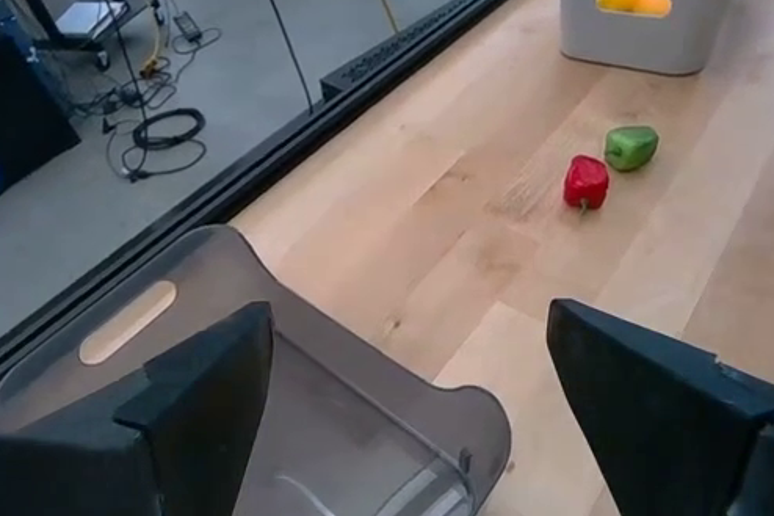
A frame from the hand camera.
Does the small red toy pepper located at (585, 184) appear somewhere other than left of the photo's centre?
yes

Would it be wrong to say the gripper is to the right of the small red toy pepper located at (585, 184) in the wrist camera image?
yes

